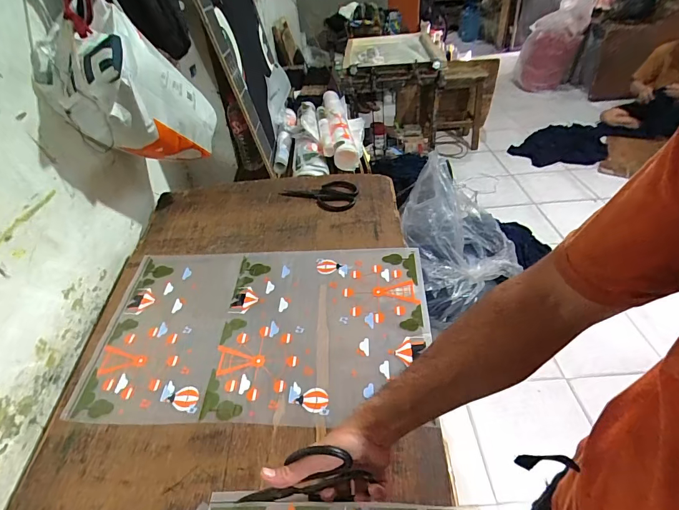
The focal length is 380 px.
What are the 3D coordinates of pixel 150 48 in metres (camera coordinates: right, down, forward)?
(-0.364, -0.398, 0.733)

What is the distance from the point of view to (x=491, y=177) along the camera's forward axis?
2660 mm

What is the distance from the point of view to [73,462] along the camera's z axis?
557mm

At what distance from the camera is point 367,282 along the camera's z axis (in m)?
0.747

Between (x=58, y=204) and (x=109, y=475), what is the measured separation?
1.560 feet

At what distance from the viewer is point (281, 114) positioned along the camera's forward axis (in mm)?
1364

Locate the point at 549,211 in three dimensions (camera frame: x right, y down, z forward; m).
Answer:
(1.307, -0.270, 2.366)

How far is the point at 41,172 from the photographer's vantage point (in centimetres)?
66.1

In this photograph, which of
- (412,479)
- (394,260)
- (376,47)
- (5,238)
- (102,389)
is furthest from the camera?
(376,47)

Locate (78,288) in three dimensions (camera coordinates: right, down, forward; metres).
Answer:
(-0.501, 0.064, 0.730)

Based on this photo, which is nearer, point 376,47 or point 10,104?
point 10,104

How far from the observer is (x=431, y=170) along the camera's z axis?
5.451ft

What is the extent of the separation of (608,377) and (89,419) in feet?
4.407

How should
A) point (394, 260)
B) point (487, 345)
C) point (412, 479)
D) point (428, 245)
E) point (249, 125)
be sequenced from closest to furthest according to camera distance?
1. point (487, 345)
2. point (412, 479)
3. point (394, 260)
4. point (249, 125)
5. point (428, 245)

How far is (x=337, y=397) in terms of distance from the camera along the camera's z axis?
0.597 m

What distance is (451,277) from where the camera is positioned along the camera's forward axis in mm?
1556

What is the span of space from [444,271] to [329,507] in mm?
1226

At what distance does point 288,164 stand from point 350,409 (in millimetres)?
830

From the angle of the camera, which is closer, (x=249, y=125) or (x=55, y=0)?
(x=55, y=0)

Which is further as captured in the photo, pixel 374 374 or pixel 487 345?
pixel 374 374

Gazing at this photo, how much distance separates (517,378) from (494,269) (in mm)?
1299

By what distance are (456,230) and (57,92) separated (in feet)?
5.076

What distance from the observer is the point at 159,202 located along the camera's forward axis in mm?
1002
